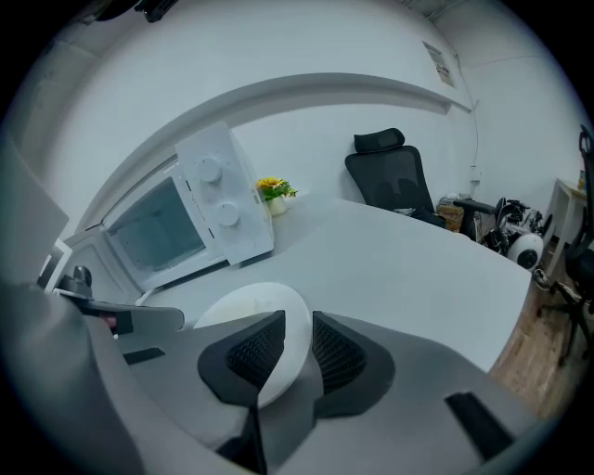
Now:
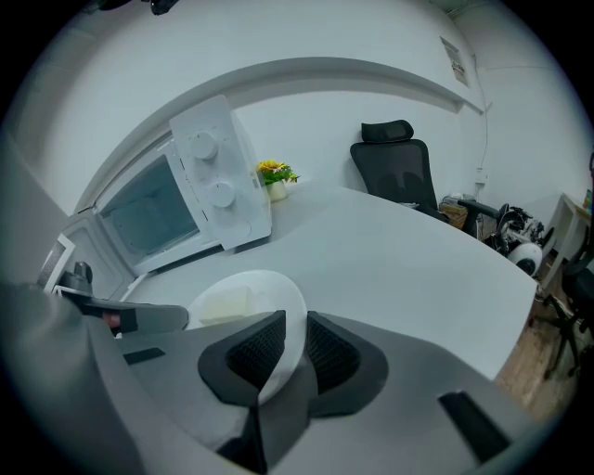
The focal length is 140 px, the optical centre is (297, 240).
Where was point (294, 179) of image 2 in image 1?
[293, 194]
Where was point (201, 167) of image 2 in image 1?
[207, 189]
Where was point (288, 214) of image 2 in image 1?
[288, 228]
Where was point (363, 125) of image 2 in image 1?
[355, 137]
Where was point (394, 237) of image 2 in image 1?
[389, 244]
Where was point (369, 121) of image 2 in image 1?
[361, 132]
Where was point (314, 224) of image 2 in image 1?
[314, 237]
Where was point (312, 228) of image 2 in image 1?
[312, 241]
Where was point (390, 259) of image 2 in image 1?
[385, 265]
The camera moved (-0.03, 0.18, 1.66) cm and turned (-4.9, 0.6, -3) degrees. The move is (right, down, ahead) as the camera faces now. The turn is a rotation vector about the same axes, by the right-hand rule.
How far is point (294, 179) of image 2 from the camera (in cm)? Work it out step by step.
Same point in image 1: (293, 194)
Lens distortion: small
Without the rotation = (293, 194) rotated by (4.9, -0.6, 3) degrees = (294, 180)
Shift in y = 180 - 179 = 1 px, too small to triangulate
Depth by eye ≈ 57.2 cm
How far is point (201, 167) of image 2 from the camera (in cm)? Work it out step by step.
Same point in image 1: (207, 189)
Lens distortion: too large to triangulate
Depth by eye ≈ 17.1 cm
